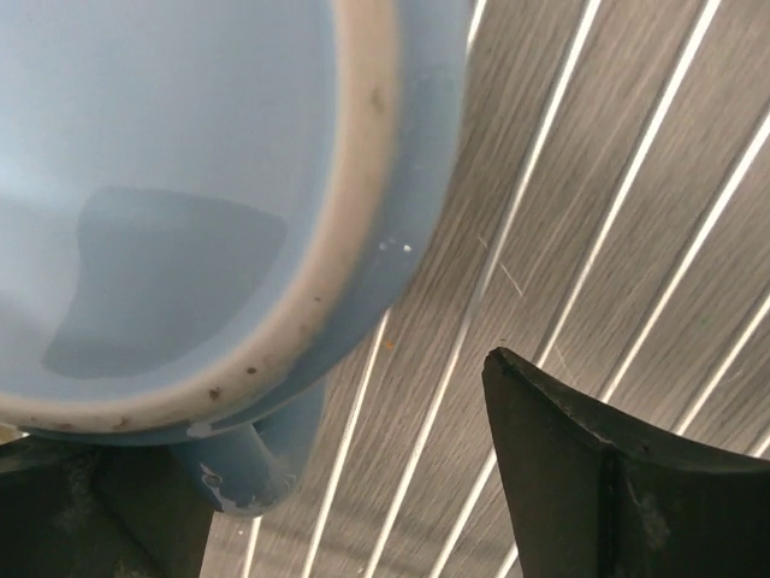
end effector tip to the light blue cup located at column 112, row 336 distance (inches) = 3.2
